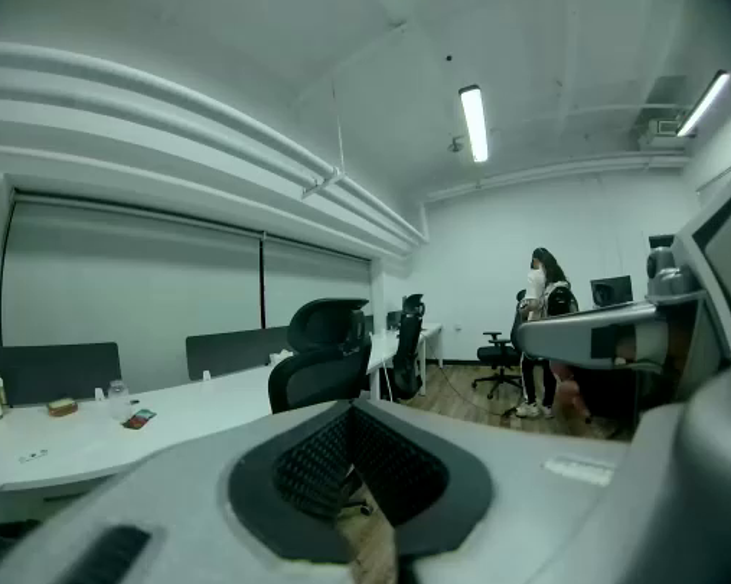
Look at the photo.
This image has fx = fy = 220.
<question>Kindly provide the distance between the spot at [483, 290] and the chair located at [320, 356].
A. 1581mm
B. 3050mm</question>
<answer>B. 3050mm</answer>
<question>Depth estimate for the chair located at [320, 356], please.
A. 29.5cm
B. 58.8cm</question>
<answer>B. 58.8cm</answer>
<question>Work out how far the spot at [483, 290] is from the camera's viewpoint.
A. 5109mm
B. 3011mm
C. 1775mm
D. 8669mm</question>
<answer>B. 3011mm</answer>
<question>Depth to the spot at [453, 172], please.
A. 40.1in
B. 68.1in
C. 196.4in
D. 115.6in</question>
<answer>D. 115.6in</answer>
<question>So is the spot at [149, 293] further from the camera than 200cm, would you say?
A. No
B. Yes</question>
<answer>A. No</answer>
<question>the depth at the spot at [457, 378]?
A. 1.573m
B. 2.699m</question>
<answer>B. 2.699m</answer>
